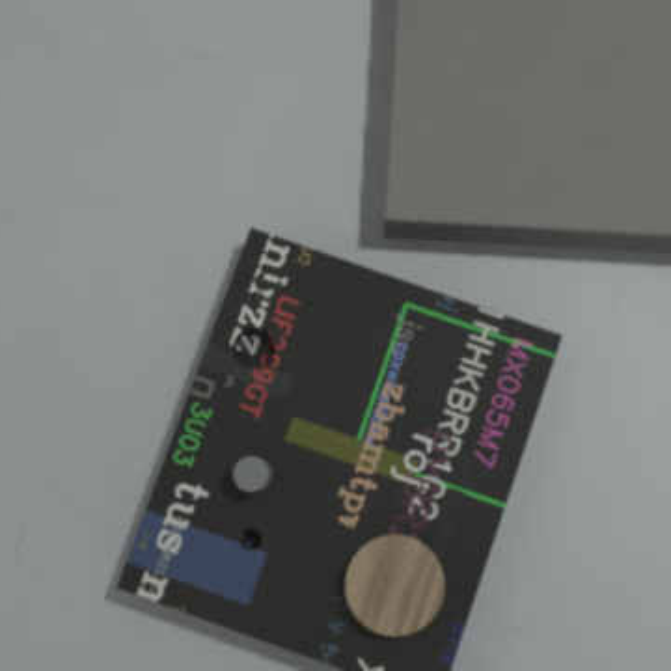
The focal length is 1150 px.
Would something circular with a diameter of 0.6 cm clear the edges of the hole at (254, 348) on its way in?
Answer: yes
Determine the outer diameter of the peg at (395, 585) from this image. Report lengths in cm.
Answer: 2.2
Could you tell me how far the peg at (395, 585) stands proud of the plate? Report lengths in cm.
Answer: 0.6
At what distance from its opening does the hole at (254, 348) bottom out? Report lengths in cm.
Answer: 0.7
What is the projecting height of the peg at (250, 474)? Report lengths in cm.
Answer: 1.0
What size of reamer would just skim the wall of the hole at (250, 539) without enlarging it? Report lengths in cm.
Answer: 0.5
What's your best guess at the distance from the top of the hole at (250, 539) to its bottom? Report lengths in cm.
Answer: 0.7
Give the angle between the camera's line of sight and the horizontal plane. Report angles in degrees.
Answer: 83
